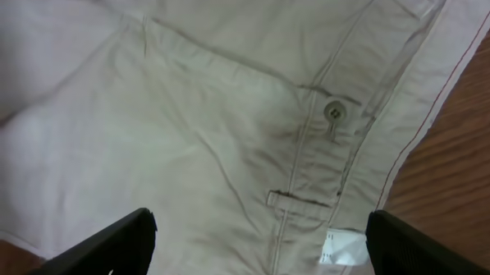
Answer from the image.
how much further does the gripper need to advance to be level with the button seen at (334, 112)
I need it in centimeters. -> 14 cm
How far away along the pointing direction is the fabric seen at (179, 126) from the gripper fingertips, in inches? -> 6 in
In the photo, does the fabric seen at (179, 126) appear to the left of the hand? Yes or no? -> Yes
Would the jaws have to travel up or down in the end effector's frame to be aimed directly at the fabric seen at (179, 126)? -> Down
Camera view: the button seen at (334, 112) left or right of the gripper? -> Right
